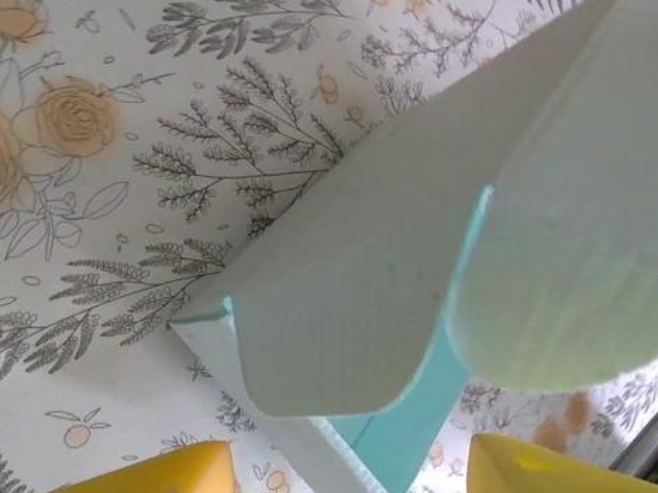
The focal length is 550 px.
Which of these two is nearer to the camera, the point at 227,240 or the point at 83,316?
the point at 83,316

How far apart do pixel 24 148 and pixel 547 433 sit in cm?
33.9

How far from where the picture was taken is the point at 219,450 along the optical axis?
86mm

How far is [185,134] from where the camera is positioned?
0.755 ft

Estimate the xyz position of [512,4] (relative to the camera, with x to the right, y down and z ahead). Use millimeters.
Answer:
(123, -163, 370)

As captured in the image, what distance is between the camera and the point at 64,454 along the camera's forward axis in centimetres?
19.4

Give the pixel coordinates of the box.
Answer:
(450, 251)

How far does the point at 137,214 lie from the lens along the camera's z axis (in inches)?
8.52

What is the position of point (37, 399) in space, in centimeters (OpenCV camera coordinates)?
(-10.2, 5.3, 19.1)

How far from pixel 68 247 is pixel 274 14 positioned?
0.142 meters

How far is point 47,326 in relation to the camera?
0.639 feet

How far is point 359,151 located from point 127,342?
0.124m

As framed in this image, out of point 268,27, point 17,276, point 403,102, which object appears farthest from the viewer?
point 403,102

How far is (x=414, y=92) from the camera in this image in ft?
1.016

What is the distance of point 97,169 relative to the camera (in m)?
0.209

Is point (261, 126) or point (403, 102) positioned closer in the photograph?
point (261, 126)

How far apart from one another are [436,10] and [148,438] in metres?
0.276

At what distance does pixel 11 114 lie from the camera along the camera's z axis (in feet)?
0.637
